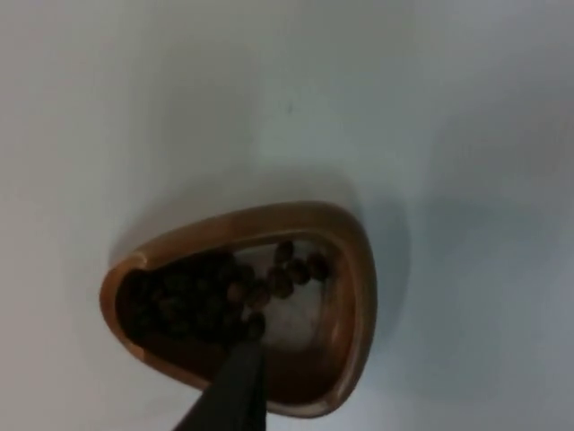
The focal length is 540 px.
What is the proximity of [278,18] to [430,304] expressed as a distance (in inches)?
4.59

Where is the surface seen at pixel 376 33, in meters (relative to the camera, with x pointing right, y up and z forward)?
(0.031, 0.068, 0.190)

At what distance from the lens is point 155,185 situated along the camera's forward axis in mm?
198

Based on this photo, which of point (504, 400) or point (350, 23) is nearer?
point (350, 23)

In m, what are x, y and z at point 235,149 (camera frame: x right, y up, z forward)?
(-0.018, 0.029, 0.196)

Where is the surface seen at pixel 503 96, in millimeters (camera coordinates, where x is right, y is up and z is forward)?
(76, 47, 193)

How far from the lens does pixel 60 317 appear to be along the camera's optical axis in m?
0.206

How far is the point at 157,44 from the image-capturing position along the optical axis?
19.1 cm

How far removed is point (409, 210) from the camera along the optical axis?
0.199 meters

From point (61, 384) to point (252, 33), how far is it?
0.148 m

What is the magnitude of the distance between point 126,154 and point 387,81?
0.315ft

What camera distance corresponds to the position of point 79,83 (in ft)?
0.632

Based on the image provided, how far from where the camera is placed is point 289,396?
7.65 inches

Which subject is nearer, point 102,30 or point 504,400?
point 102,30

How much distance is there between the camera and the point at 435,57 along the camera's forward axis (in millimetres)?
191

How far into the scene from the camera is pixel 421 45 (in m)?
0.191

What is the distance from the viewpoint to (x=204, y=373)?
0.190 meters

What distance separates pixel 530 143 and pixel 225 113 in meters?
0.109

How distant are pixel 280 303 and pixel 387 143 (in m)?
0.070

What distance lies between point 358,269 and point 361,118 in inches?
2.17
